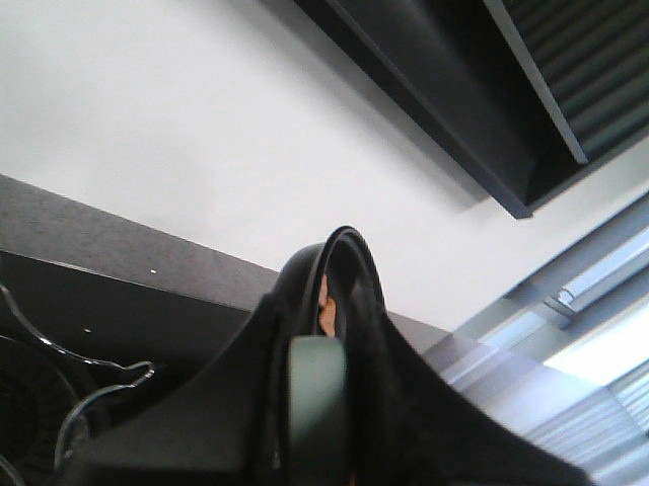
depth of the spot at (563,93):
63 cm
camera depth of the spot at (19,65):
42 cm
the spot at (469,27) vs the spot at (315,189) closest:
the spot at (469,27)
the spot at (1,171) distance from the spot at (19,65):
12 cm
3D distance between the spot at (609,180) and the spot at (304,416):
101 cm
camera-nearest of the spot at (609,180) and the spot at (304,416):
the spot at (304,416)
